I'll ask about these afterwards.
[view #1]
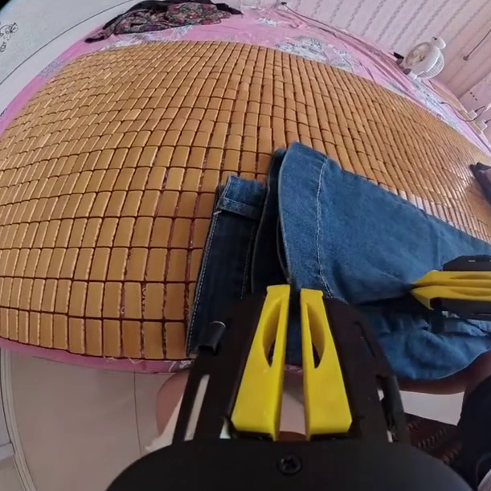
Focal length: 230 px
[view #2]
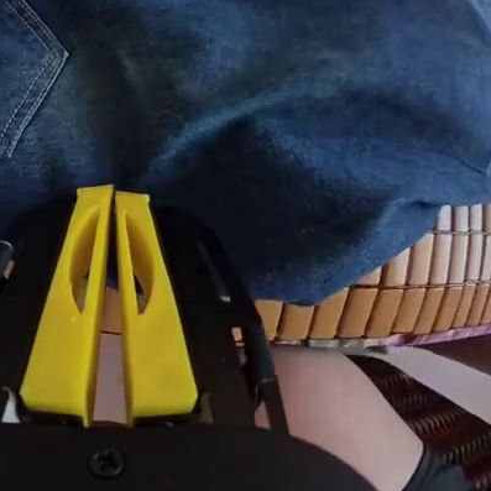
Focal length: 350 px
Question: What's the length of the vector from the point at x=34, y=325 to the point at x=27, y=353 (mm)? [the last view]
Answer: 7 millimeters

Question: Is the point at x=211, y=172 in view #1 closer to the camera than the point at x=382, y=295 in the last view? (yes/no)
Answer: no

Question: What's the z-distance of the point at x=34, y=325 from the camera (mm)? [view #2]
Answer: 66 millimeters

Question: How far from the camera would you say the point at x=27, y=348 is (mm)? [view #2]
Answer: 62 millimeters

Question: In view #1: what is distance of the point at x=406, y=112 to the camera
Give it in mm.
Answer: 525 millimeters

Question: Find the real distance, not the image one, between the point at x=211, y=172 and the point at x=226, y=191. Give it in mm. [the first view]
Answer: 80 millimeters

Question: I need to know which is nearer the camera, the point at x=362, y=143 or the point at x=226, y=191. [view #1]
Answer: the point at x=226, y=191

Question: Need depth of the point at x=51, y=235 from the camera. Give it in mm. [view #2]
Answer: 87 millimeters

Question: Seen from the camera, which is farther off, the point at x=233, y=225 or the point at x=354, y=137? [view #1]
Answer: the point at x=354, y=137

